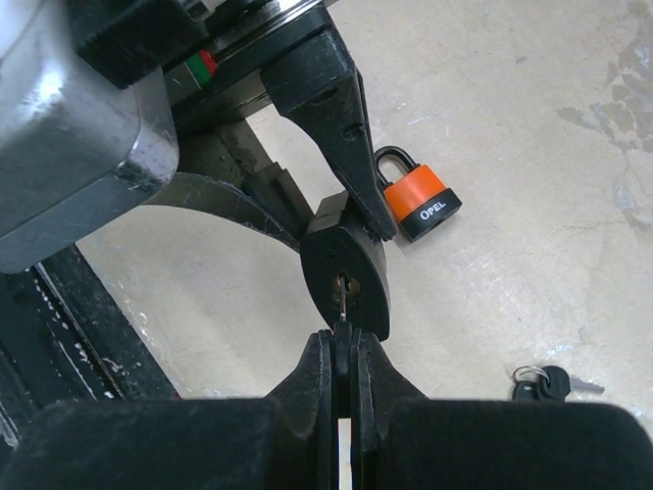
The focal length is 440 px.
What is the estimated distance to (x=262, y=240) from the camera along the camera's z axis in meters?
0.331

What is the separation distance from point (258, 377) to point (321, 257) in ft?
0.553

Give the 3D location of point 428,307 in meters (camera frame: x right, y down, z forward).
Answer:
(0.075, 0.046, 0.321)

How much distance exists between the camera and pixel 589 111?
0.352m

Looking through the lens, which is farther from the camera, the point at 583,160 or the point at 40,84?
the point at 583,160

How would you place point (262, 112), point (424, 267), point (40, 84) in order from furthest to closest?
1. point (262, 112)
2. point (424, 267)
3. point (40, 84)

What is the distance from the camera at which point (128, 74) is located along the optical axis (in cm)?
6.6

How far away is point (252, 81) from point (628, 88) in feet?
1.218

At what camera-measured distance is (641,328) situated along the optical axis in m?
0.318

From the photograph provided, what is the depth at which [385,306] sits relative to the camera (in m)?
0.180

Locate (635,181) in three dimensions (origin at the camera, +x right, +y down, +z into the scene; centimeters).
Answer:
(24.9, -5.1, 34.0)

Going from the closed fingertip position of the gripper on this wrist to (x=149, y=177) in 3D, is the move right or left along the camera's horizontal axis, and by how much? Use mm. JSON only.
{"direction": "left", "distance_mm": 35}

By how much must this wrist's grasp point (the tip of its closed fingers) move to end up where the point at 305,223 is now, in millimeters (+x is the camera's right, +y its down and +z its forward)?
(-16, -38, 50)

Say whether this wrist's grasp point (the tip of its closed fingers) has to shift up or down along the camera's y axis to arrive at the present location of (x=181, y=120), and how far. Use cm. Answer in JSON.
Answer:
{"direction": "up", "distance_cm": 6.2}

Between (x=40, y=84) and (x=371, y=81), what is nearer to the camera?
(x=40, y=84)

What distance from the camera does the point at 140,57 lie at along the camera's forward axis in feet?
0.211

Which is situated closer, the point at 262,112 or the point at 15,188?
the point at 15,188

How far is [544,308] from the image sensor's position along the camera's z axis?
321 millimetres

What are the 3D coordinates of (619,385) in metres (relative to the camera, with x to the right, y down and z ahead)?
(0.216, 0.103, 0.309)

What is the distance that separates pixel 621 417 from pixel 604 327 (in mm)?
345

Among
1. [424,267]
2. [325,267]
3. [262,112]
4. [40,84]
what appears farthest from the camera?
[262,112]

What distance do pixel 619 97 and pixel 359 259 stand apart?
0.321 metres

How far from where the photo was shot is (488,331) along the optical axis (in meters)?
0.318

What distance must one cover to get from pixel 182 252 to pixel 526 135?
0.283 meters

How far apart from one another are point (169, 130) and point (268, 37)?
0.044 meters

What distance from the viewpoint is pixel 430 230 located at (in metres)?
0.325

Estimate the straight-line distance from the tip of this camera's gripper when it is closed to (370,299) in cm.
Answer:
3.4
